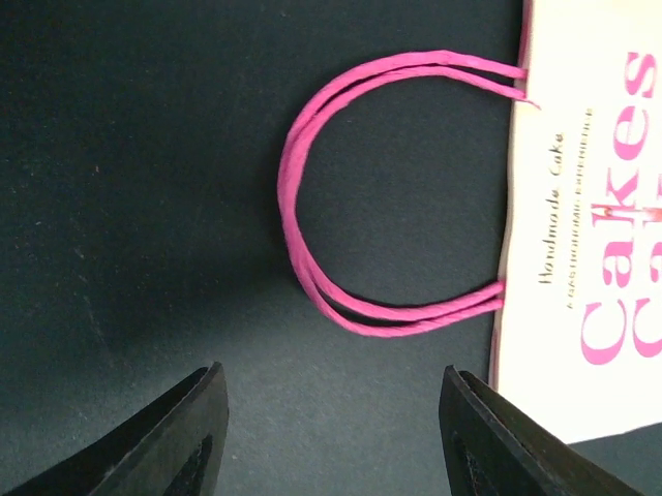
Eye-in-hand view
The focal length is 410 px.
Question: What is the direct line distance between the point at <279, 400> and the point at <184, 185> (centimeters)?
Answer: 7.3

Question: Checking: how far is the point at <279, 400> from my camera right now (centimeters)?
Answer: 13.1

Question: distance the point at <363, 38> and the point at <590, 19>
In centimeters, please.
Answer: 10.3

Question: What is the distance between the camera and the point at <590, 19> (centimeters)?
Answer: 16.1

Question: Need depth of the point at <504, 286> from the camera. In centimeters, please.
Answer: 16.0

Question: What's the straight distance from the point at <590, 171> over to the point at <181, 373> (centimeters)?
Answer: 17.6

Question: So is the point at <363, 38> further from the camera than 7 centimetres, would you say?
Answer: Yes

Question: Find the distance between the point at <181, 373> and the camera. In centimeters, please.
Answer: 11.8

